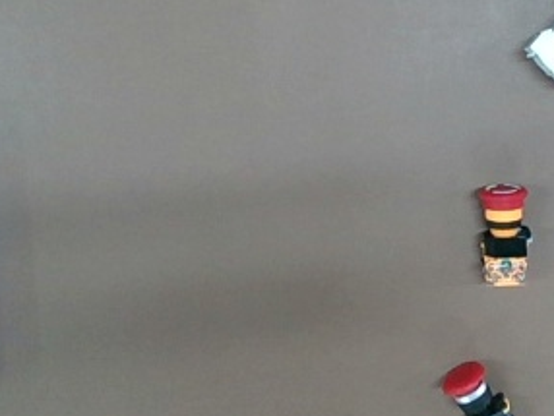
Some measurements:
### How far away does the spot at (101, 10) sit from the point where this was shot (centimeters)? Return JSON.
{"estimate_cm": 62.4}

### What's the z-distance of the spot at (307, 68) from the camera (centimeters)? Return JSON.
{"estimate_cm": 60.2}

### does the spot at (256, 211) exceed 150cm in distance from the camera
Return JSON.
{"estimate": false}

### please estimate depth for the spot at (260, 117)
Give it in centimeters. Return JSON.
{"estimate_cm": 61.6}

